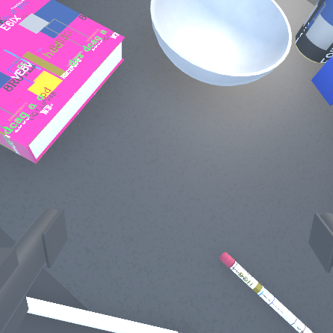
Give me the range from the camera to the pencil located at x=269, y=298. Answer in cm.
22.2 cm
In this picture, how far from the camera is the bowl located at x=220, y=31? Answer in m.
0.334 m
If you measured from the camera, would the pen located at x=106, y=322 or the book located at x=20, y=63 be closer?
the pen
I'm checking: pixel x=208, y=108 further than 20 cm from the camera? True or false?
true
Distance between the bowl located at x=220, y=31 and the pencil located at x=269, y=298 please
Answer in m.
0.273 m
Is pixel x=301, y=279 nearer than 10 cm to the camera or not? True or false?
false
